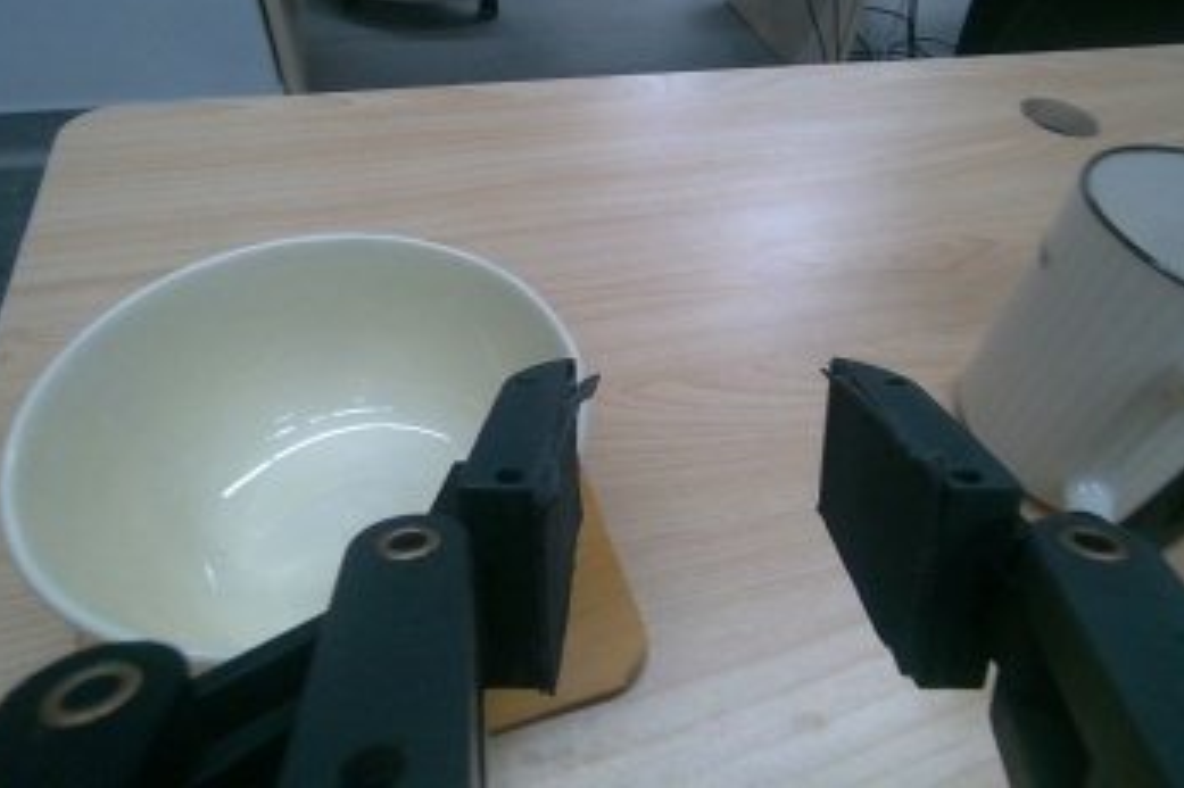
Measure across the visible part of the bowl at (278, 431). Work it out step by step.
Physical size ≈ 11.8 cm
Opposite edges: (57, 609), (435, 244)
Size in pixels = sqrt((435 - 57)^2 + (609 - 244)^2) = 525 px
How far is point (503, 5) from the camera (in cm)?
189.2
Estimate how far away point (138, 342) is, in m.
0.181
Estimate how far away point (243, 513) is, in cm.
20.4
